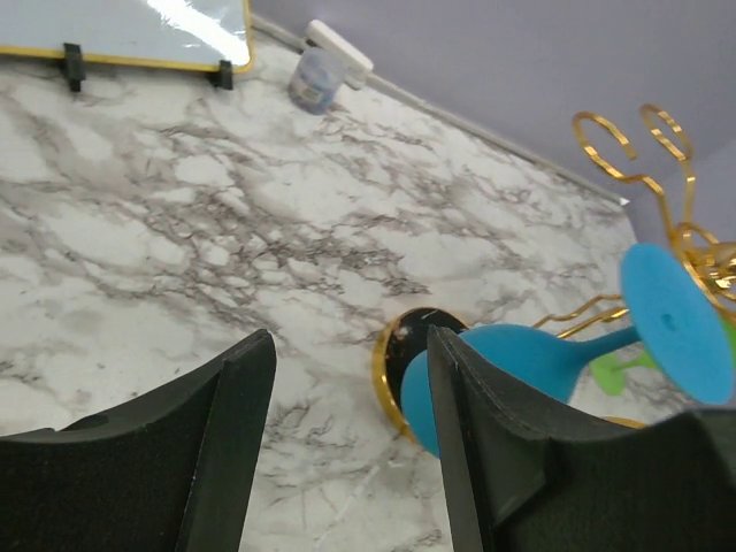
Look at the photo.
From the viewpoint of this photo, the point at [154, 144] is 44.7 cm away.
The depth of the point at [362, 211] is 55.4 cm.
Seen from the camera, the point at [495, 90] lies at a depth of 73.3 cm.
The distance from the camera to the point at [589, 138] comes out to 83.1 cm.
